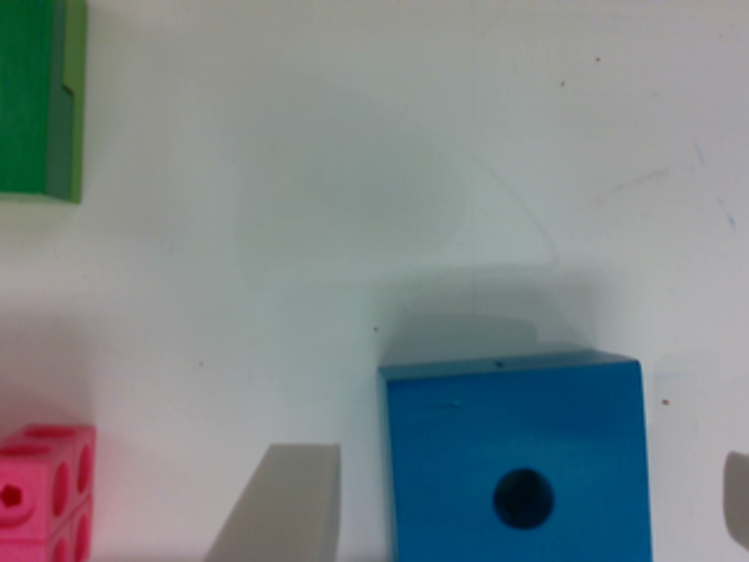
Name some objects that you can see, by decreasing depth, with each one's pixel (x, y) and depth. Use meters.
- pink plastic cube: [83, 521]; 0.206 m
- blue block with hole: [541, 457]; 0.196 m
- green block: [43, 43]; 0.182 m
- pink plastic cube: [36, 478]; 0.175 m

